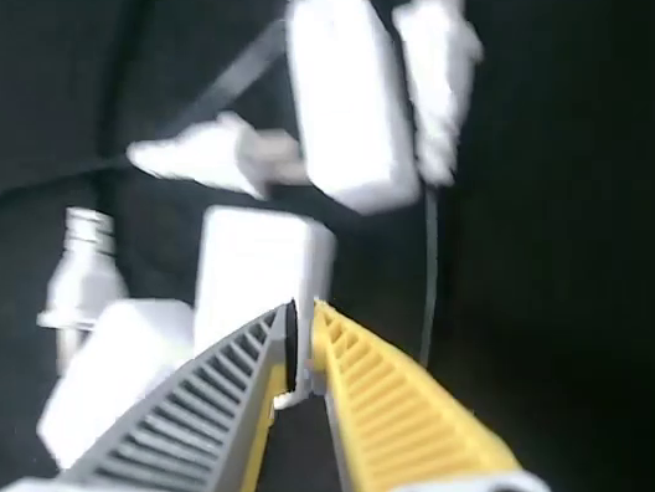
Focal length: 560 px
What's the depth of pixel (x=602, y=78) in this frame?
15.2 cm
For my depth test, please say which of pixel (x=75, y=10) and pixel (x=330, y=141) is the farther object.
Pixel (x=75, y=10)
distance from camera to pixel (x=445, y=39)?
14.7 cm
